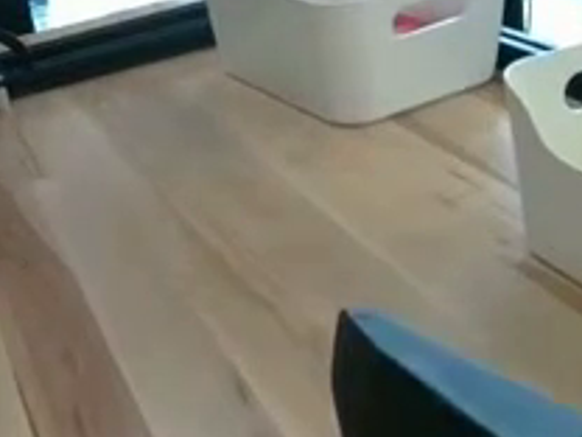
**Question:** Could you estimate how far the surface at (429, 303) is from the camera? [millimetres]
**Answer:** Approximately 417 mm.

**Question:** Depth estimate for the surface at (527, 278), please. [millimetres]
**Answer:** Approximately 430 mm.

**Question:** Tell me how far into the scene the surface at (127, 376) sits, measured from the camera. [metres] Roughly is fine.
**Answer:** Approximately 0.38 m.

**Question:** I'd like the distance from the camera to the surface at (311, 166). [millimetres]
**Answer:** Approximately 547 mm.

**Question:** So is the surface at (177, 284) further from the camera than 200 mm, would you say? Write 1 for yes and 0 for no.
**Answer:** 1

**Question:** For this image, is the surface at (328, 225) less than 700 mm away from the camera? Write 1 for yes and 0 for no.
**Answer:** 1

